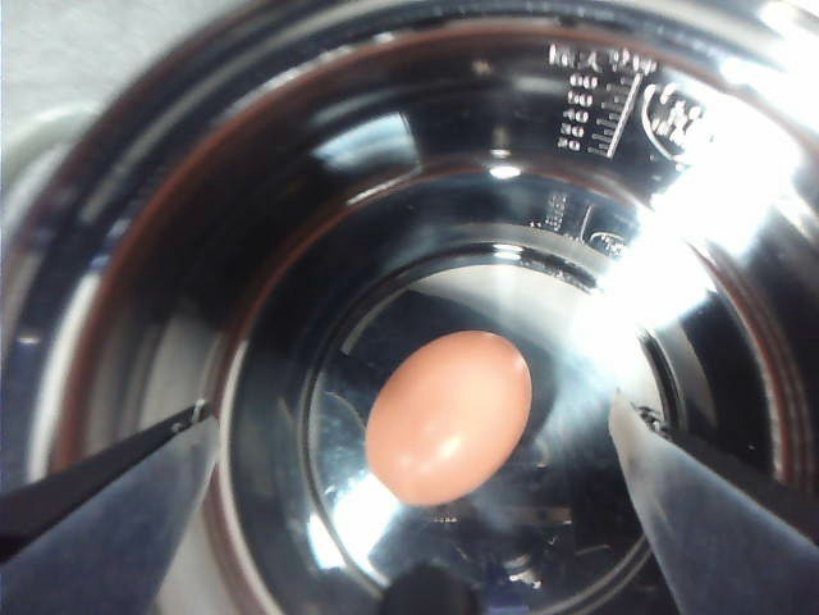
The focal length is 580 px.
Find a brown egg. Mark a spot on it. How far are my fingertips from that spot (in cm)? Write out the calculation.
Where the fingertips would meet: at (419, 417), depth ~ 13.4 cm
Brown egg: at (451, 413), depth ~ 15.9 cm
Forward = object depth - fingertip depth = 15.9 - 13.4 = 2.5 cm
Right of the fingertips ~ 0.9 cm
Down from the fingertips ~ 0.4 cm
Straight-line distance = sqrt(forward**2 + right**2 + down**2) = sqrt(2.5**2 + 0.9**2 + 0.4**2) = 2.7 cm
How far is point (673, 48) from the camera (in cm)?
13.1
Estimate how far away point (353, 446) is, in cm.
21.7
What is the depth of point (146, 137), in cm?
14.6
